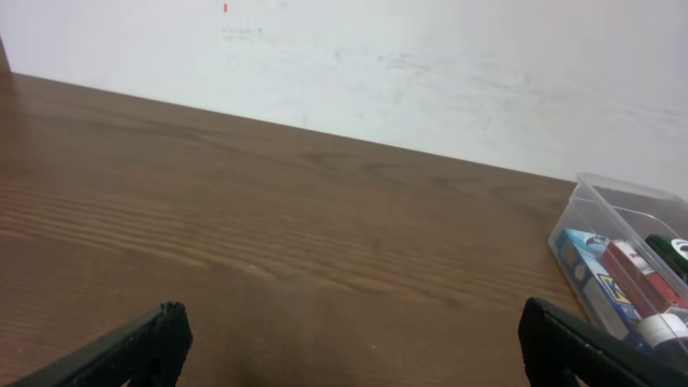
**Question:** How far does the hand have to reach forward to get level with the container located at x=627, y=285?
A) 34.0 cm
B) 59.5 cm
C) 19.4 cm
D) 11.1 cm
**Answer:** C) 19.4 cm

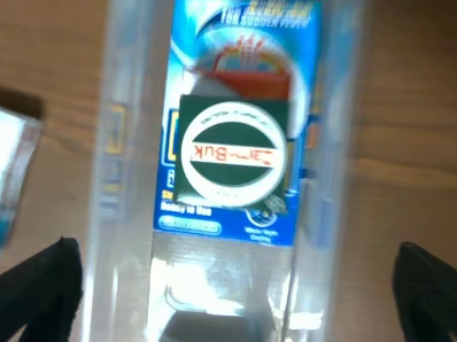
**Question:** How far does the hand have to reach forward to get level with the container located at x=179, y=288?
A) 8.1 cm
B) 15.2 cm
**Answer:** B) 15.2 cm

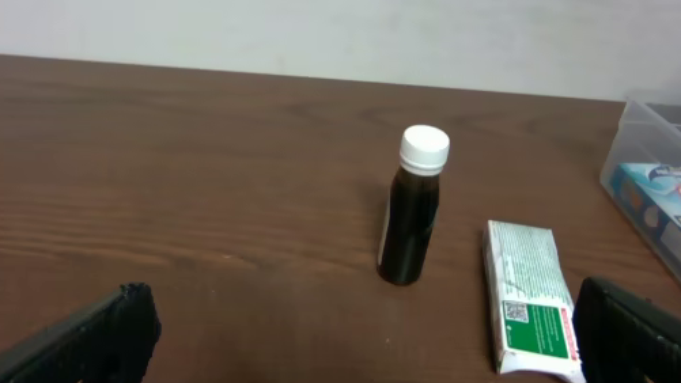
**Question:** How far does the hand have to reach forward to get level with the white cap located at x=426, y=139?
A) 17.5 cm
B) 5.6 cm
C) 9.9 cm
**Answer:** A) 17.5 cm

